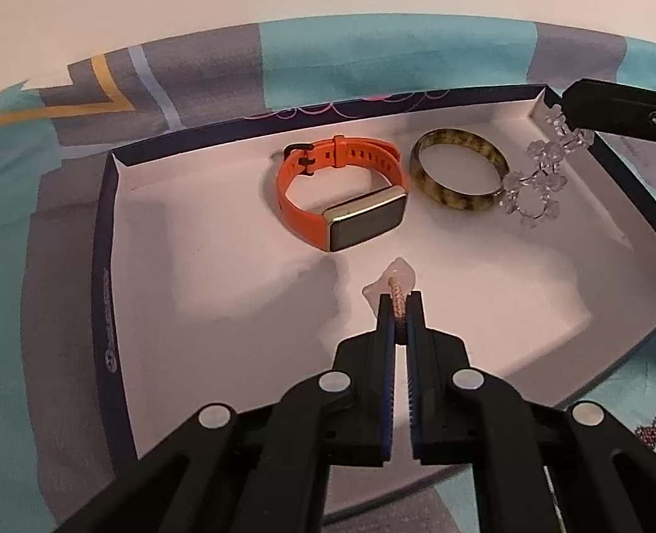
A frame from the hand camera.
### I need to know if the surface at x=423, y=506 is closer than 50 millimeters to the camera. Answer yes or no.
no

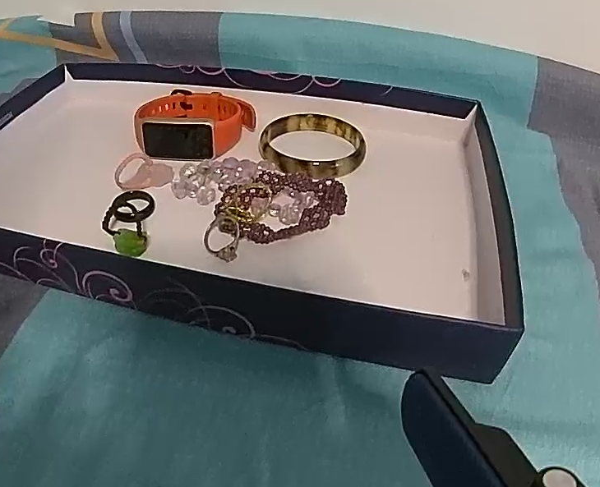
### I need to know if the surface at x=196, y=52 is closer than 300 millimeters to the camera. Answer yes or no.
no

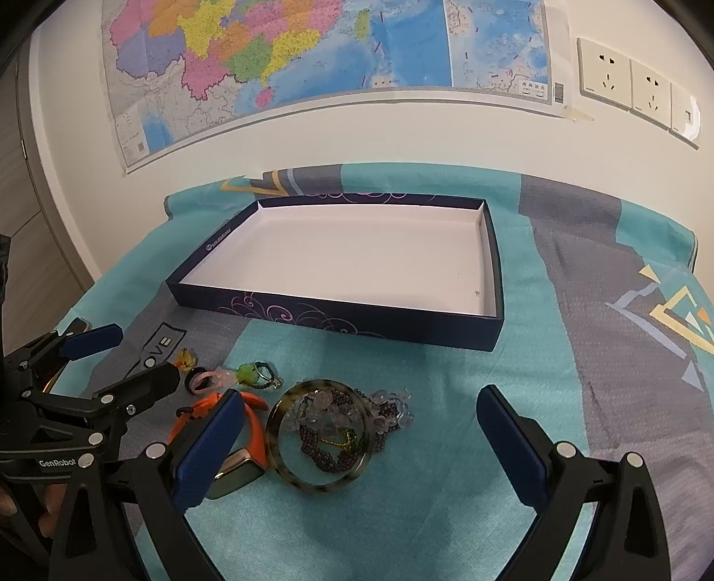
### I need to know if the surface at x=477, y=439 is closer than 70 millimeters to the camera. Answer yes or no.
no

